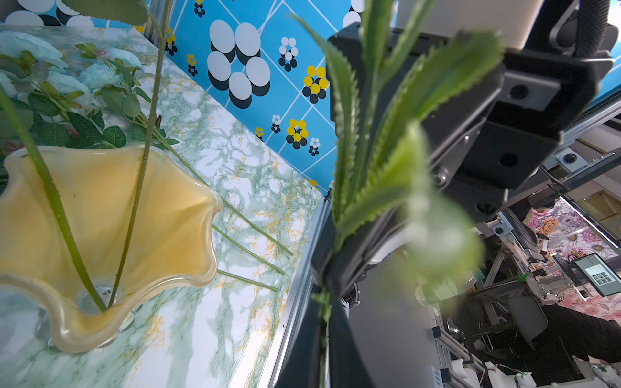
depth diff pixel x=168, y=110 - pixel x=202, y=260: 34.5 centimeters
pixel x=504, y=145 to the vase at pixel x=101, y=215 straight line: 31.4 centimeters
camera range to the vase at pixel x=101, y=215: 20.7 centimeters
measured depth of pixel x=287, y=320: 44.2 centimeters
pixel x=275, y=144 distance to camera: 79.1 centimeters
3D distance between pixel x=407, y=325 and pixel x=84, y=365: 73.0 centimeters
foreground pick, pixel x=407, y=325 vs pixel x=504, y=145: pixel x=504, y=145
